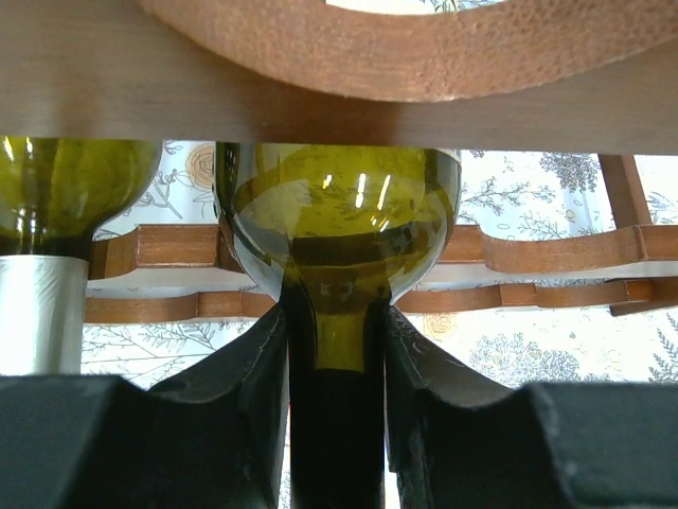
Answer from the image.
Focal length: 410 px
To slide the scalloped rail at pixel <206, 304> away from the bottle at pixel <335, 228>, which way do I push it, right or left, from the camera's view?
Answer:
left
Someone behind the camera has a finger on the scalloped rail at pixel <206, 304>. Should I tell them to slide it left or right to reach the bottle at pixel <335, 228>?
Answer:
right
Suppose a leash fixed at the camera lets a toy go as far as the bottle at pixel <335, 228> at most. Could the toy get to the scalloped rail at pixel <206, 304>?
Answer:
no
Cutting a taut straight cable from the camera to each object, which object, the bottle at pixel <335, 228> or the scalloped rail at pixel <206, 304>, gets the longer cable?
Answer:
the scalloped rail
